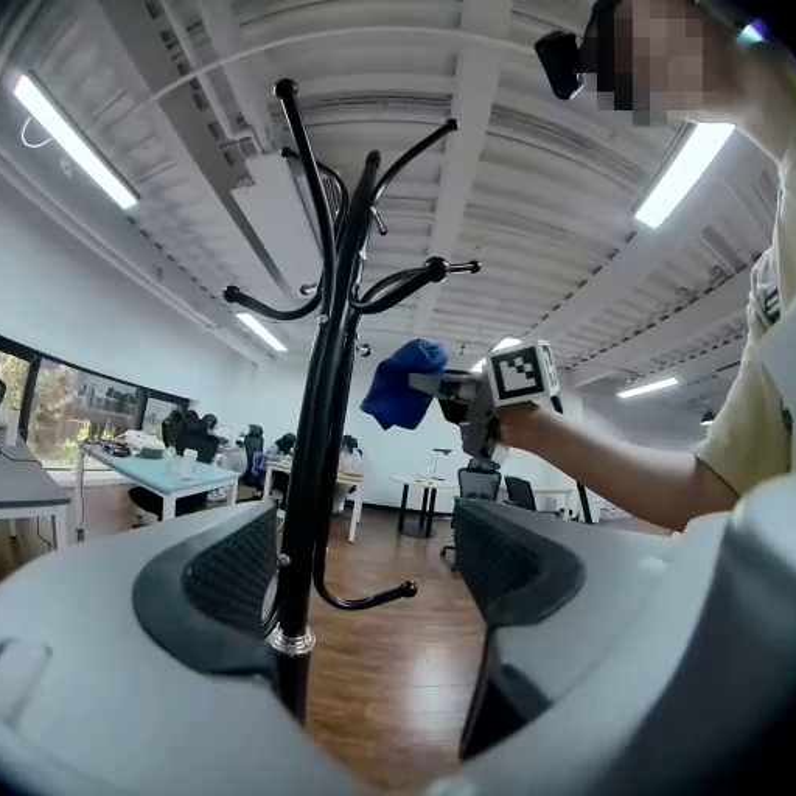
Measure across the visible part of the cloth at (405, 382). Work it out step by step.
True size ≈ 14.3 cm
Endpoints: (384, 429), (424, 341)
Apparent size = √((424 − 384)² + (429 − 341)²) = 97 px
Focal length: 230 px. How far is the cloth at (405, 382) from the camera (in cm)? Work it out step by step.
Depth = focal length × true size ÷ apparent size = 230 × 14.3 ÷ 97 = 33.9 cm
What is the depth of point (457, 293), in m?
2.475
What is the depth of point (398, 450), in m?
3.788
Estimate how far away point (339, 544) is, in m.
2.267
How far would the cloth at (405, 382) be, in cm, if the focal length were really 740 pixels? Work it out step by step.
Depth = focal length × true size ÷ apparent size = 740 × 14.3 ÷ 97 = 109.1 cm
